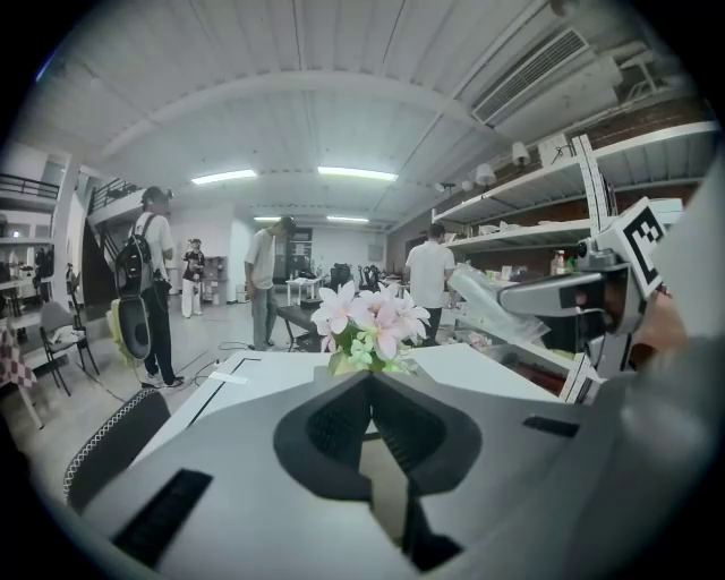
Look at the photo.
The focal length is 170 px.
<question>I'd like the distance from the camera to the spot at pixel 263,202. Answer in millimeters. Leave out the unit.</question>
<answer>4074</answer>
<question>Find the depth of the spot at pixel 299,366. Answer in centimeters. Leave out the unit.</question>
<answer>42.5</answer>
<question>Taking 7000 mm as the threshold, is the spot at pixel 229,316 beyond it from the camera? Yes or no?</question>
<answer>No</answer>
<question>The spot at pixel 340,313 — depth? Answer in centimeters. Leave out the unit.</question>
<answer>20.7</answer>
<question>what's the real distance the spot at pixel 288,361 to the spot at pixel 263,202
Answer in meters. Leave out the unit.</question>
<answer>5.213</answer>
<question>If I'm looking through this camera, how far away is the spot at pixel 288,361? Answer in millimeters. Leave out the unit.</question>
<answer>440</answer>
